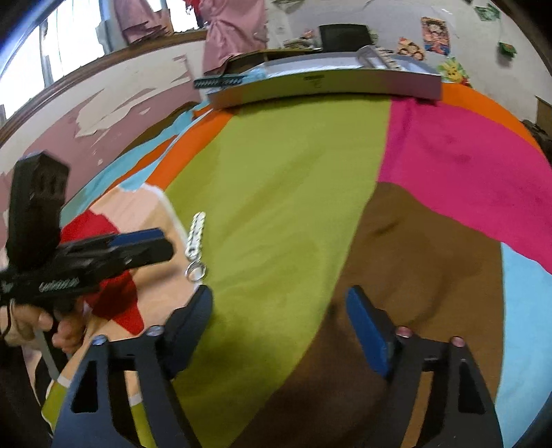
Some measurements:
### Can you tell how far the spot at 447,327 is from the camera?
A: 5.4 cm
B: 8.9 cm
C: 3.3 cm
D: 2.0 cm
B

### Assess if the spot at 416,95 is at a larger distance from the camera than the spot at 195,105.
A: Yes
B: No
B

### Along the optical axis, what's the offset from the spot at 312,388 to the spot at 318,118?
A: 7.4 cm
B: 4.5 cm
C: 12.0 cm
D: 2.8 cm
C

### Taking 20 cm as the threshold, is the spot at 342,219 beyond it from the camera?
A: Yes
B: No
B

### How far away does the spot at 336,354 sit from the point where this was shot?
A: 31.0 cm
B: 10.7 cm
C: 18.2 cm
B

